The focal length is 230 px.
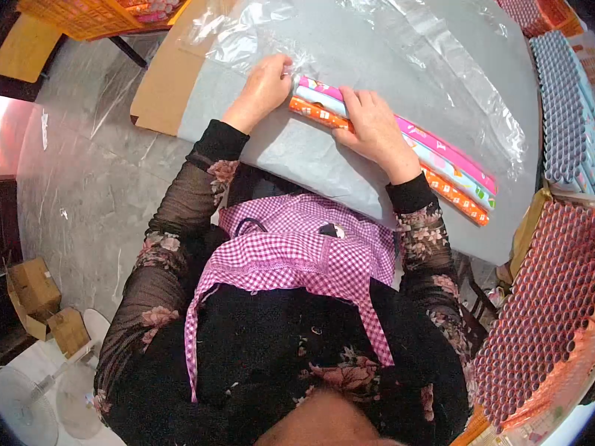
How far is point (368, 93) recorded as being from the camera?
11.93 inches

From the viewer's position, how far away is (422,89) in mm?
344

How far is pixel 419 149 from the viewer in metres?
0.338

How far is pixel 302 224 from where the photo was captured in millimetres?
372

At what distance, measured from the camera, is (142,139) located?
806 millimetres

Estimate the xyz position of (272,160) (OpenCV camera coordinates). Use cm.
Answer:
(-4.2, -10.4, 37.0)

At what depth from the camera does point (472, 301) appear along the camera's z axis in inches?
35.39

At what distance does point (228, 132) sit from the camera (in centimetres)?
30.3

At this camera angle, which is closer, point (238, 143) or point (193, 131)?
point (238, 143)

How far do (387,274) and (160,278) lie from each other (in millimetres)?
393

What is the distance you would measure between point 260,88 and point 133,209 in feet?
2.939

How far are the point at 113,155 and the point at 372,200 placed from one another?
113.6cm

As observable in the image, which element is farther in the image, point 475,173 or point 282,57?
point 475,173

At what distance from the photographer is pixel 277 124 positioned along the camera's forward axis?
1.203 feet

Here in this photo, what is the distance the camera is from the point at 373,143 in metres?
0.293

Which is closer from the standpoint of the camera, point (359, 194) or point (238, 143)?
point (238, 143)

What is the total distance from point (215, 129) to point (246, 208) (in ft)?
0.517

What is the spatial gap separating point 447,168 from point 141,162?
1070mm

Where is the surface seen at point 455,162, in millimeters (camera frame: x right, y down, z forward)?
(295, -113, 344)

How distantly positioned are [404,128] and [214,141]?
302 mm

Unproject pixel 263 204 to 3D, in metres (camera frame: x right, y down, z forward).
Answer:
(-0.063, -0.034, 0.415)
